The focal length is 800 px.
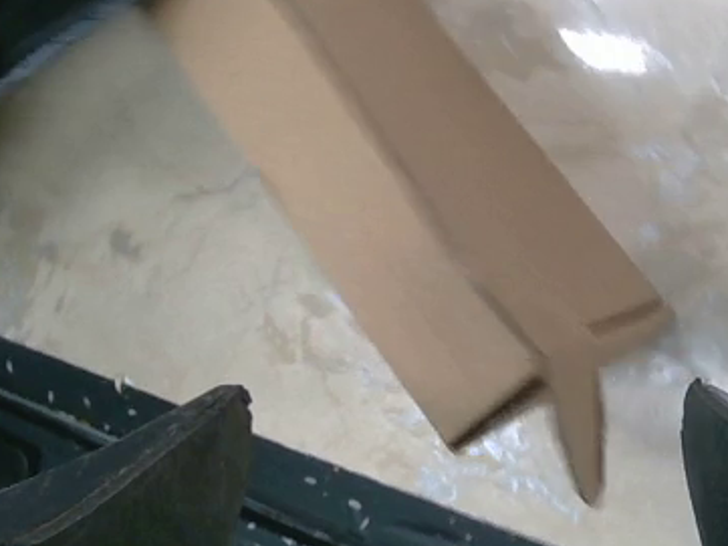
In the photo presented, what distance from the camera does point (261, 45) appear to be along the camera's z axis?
0.232 metres

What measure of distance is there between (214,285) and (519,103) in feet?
0.551

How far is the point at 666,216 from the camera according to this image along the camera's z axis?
10.22 inches

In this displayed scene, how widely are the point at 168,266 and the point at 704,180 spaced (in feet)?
0.823

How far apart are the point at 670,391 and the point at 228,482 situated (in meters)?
0.178

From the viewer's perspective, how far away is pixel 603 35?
0.881 feet

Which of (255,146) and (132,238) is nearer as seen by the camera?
(255,146)

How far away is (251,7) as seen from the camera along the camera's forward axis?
0.764 ft

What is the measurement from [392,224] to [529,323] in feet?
0.148

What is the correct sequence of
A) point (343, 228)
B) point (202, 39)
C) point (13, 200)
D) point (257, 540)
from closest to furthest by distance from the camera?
point (343, 228) < point (202, 39) < point (257, 540) < point (13, 200)

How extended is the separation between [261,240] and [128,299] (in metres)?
0.091

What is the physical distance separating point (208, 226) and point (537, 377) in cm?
22.3

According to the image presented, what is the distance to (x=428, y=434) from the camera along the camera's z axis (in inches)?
12.54

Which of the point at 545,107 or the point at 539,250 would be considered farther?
the point at 545,107

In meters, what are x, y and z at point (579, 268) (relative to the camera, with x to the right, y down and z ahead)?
(0.066, -0.001, 0.238)

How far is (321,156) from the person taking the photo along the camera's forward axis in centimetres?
22.4

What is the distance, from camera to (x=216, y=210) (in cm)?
37.5

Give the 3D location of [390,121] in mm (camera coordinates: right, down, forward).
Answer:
(8, -42, 222)

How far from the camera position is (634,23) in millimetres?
262

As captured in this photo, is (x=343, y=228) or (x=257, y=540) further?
(x=257, y=540)

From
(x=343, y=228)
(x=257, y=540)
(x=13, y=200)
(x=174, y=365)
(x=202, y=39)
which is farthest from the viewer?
(x=13, y=200)

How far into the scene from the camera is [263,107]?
0.234 meters

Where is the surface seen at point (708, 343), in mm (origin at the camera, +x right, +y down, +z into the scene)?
(116, 24, 254)
